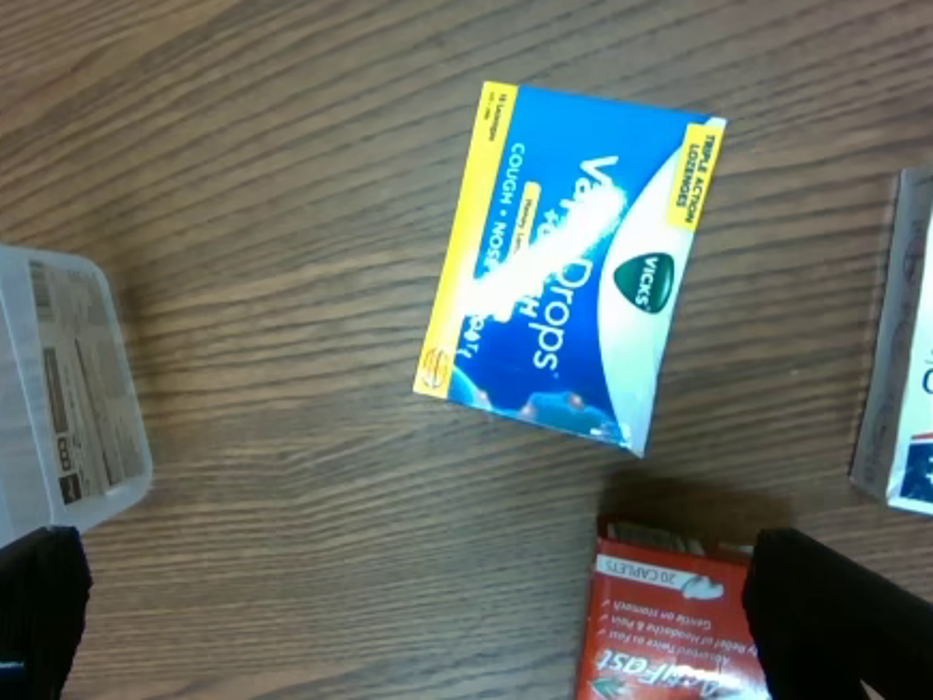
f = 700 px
Question: Where do I need to move, side to side and up and down, to be pointing at the red box near (666,636)? I need it in inches. Roughly is fine.
Answer: right by 3 in, then down by 5 in

Question: Ignoring left-right and up-down, how far ahead of the fingers along the gripper's pointing direction is the red box near (666,636)? I need it in inches. Roughly is fine.
Answer: 3 in

